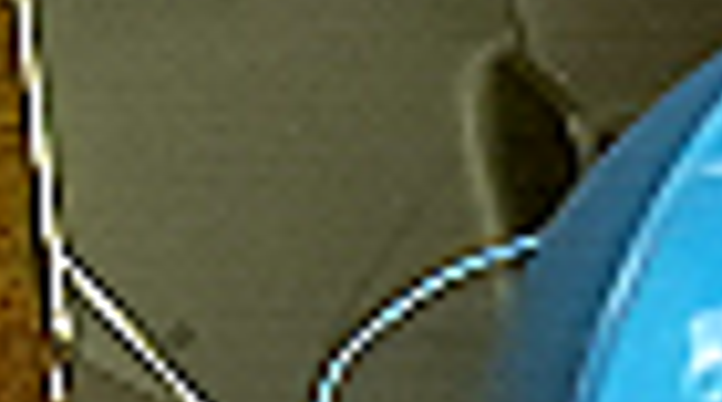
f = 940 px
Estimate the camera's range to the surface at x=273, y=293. 41.1 cm
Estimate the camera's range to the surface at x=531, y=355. 14.6 cm
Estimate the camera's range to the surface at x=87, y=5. 42.5 cm
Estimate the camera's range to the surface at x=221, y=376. 40.6 cm
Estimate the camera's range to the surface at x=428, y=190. 42.9 cm
